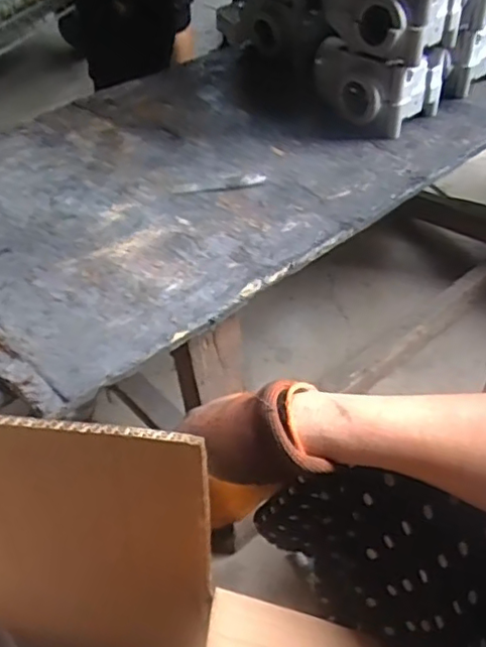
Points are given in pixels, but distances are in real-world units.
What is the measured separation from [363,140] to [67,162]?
352 millimetres

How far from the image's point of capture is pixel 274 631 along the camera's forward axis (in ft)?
1.325

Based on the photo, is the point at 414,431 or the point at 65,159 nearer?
the point at 414,431

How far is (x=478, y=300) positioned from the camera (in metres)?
1.161

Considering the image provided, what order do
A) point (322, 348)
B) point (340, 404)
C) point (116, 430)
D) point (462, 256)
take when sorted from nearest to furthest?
point (116, 430)
point (340, 404)
point (322, 348)
point (462, 256)

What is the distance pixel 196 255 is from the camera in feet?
1.964

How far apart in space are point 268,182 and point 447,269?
759 mm

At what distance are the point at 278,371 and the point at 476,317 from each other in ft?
1.275

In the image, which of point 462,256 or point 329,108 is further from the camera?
point 462,256

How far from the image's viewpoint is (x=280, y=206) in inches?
25.72

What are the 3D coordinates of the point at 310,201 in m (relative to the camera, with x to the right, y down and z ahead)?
(0.072, -0.130, 0.657)

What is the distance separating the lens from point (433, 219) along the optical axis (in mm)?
1341

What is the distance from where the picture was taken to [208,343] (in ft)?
2.052

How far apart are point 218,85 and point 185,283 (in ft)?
1.420

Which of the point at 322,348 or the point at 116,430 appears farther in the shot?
the point at 322,348

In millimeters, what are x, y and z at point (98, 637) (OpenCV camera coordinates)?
(-118, 257, 517)

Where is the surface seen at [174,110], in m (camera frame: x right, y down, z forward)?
(-0.089, -0.280, 0.823)

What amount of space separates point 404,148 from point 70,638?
2.025 ft

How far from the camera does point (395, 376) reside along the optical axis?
1.098 metres

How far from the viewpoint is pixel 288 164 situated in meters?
0.713

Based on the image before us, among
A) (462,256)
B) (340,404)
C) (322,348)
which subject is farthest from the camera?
(462,256)

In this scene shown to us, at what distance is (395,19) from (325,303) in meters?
0.638

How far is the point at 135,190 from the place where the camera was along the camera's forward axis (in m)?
0.681
